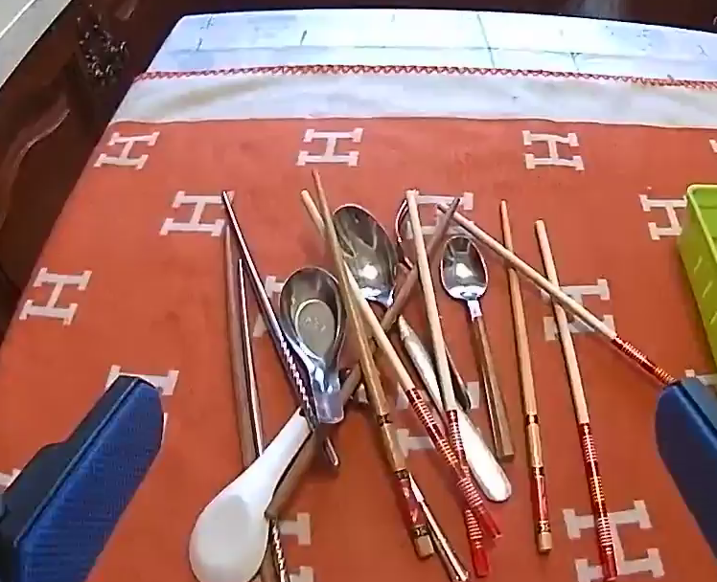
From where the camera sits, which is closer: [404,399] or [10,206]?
[404,399]

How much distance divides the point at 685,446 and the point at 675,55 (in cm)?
62.2

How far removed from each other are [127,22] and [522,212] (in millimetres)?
677

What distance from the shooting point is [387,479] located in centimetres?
31.8

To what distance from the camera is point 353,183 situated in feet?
1.526

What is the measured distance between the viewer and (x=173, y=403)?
1.175 feet

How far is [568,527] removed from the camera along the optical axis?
0.942 feet

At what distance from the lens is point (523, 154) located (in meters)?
0.468

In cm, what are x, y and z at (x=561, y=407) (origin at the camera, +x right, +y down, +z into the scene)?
(11.8, 7.1, 33.1)

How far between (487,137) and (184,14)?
2.577 feet

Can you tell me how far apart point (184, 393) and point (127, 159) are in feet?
0.850

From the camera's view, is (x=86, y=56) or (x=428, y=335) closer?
(x=428, y=335)

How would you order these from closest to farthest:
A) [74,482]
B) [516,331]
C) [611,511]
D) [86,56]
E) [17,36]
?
1. [74,482]
2. [611,511]
3. [516,331]
4. [17,36]
5. [86,56]

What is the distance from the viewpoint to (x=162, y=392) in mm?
363

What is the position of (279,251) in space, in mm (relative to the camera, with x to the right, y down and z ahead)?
(-57, -28, 427)

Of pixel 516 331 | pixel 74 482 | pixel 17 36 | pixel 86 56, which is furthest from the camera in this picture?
pixel 86 56

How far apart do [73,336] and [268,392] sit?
158 millimetres

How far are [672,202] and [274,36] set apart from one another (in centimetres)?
46.6

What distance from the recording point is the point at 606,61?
1.811 feet

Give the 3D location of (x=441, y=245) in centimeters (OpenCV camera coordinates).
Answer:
(5.8, -3.2, 41.5)

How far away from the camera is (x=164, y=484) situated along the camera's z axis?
32.5 centimetres

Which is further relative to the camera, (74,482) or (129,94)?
(129,94)

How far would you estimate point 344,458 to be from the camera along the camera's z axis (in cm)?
32.8
